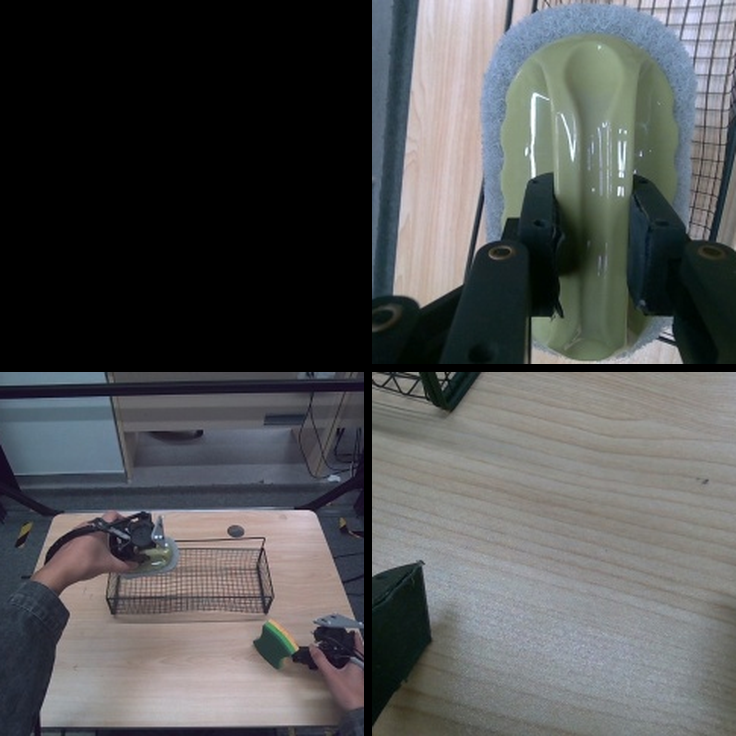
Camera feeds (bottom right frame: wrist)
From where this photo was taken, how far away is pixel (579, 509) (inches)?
The camera is 4.5 inches from pixel (579, 509).

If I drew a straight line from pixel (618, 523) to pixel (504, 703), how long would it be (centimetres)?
Somewhere around 6.6 centimetres.

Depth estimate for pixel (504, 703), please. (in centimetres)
Roughly 8.8 centimetres from the viewpoint.

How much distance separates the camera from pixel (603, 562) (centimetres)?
About 10.6 centimetres from the camera.

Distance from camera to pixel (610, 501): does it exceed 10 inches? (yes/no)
No.

